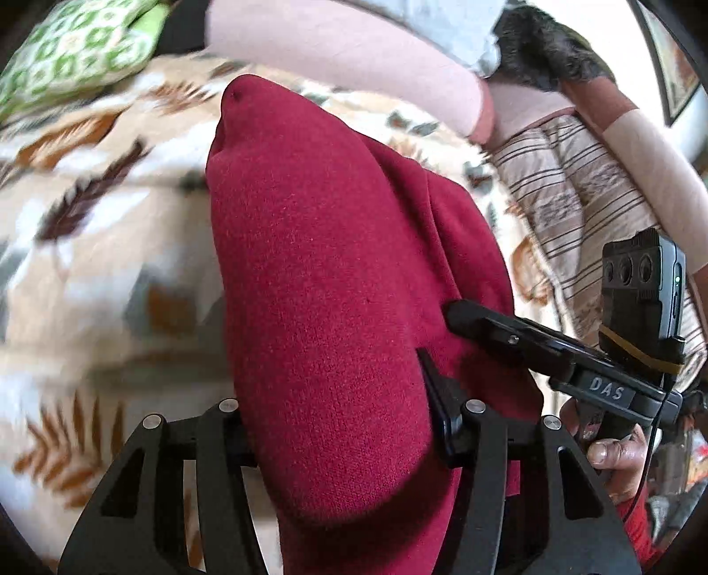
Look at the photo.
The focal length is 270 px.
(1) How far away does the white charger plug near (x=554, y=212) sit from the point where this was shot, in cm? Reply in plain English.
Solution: I can't answer that: there isn't a white charger plug in the photo.
